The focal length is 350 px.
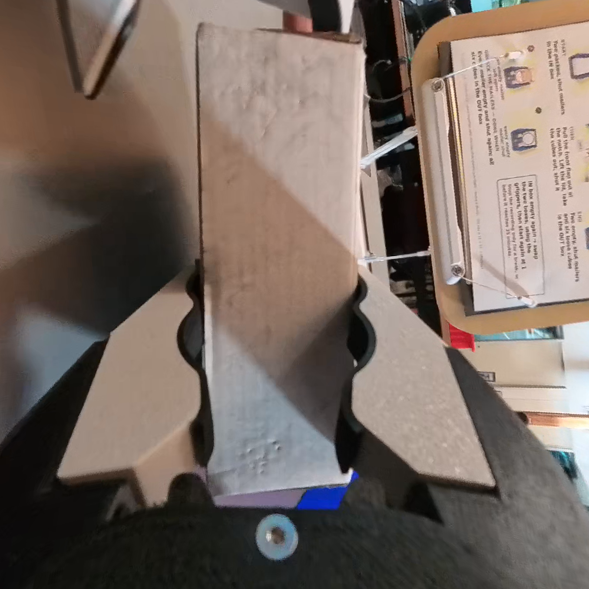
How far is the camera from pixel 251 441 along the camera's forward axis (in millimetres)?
120

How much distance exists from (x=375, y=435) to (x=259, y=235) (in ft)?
0.23

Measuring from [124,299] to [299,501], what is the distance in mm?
243

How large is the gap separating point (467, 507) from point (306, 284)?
73 millimetres

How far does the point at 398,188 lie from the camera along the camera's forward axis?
7.776ft

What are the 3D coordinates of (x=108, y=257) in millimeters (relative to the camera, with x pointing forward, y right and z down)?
(160, -88, -18)

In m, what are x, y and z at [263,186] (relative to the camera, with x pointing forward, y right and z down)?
(0.110, -0.010, -0.034)

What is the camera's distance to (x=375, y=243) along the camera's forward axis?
69.8cm

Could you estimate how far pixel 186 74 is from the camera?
22.4cm

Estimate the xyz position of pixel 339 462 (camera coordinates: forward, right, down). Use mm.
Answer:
(124, 15, 59)

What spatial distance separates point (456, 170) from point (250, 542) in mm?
409

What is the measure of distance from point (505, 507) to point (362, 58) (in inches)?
4.80

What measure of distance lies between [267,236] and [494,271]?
354mm

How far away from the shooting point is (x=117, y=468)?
6.1cm

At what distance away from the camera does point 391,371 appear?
0.08 meters

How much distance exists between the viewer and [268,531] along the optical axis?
51 millimetres

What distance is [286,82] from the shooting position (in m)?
0.11

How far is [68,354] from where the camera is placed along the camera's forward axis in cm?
13.9
